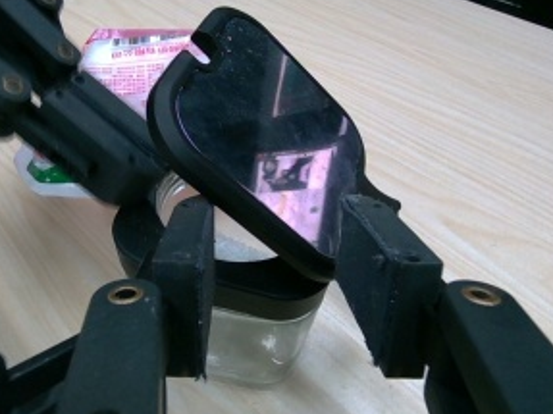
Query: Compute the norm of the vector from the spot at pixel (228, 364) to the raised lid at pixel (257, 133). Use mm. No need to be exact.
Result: 109 mm.
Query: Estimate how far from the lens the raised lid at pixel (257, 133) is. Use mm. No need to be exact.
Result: 131 mm.
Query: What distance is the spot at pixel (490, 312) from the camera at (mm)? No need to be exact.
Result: 68 mm.
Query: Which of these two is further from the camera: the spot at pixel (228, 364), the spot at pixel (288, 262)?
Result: The spot at pixel (228, 364).
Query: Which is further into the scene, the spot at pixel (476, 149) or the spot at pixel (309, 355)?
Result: The spot at pixel (476, 149).
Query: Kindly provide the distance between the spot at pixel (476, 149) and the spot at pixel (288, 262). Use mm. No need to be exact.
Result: 245 mm.
